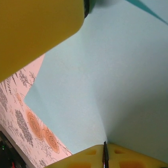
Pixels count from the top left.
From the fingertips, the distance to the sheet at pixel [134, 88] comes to 4.8 cm.
